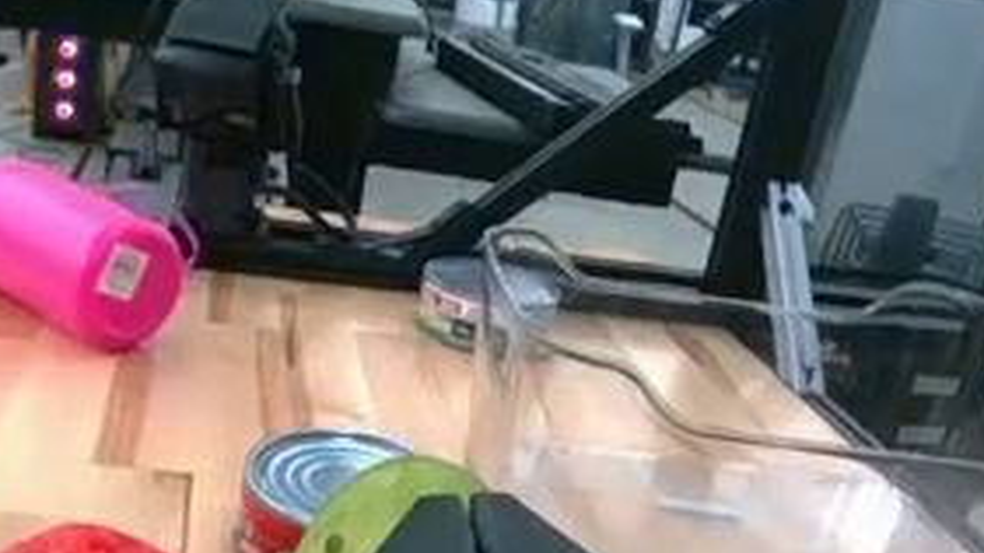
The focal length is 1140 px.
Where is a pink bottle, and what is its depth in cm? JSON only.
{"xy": [50, 253], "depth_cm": 58.3}
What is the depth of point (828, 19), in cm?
72.9
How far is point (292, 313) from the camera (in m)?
0.69
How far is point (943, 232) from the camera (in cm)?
192.5
